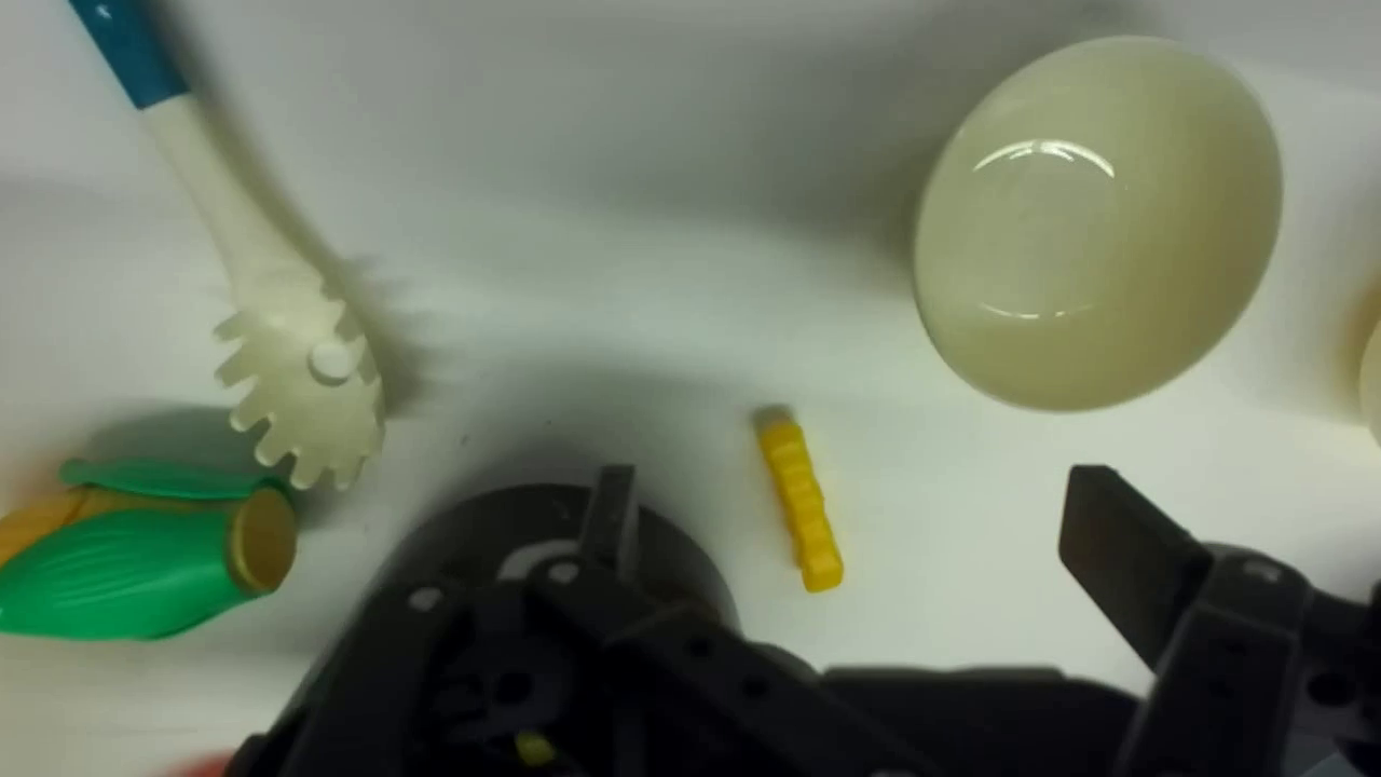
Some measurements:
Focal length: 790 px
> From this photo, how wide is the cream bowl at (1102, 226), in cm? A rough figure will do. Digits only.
8
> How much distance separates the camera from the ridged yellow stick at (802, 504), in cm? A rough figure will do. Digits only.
22
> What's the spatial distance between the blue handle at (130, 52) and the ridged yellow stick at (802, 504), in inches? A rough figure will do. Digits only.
8
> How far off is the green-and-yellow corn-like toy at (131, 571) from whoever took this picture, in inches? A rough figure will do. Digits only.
7
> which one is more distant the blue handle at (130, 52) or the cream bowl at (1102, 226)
cream bowl
